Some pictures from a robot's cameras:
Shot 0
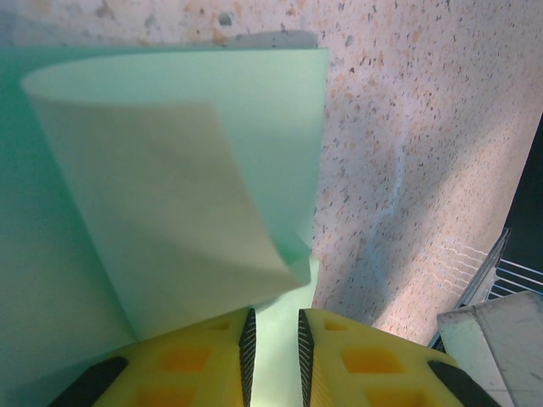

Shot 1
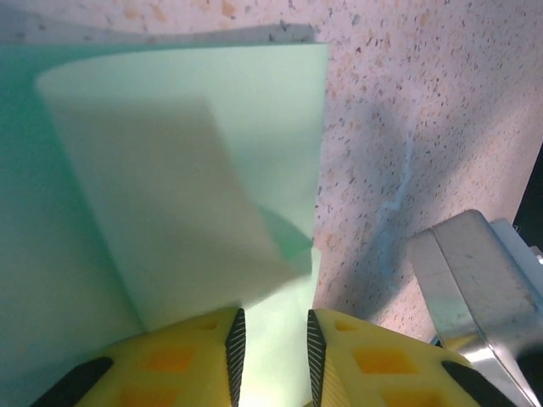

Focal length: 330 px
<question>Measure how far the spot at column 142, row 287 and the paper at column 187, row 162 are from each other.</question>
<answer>1.1 inches.</answer>
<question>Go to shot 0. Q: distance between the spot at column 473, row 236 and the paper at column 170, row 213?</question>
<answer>13.7 inches.</answer>
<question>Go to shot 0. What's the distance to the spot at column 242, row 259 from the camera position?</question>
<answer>3.3 inches.</answer>
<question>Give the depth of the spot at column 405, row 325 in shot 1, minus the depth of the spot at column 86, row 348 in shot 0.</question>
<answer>6.9 inches.</answer>
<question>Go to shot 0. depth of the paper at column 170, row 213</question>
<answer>2.6 inches.</answer>
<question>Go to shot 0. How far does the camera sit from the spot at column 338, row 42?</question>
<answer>3.4 inches.</answer>
